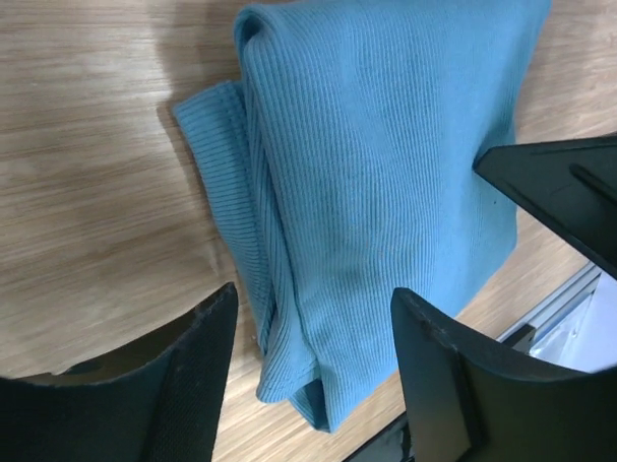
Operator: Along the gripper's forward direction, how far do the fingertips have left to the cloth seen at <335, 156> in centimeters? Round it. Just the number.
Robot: 2
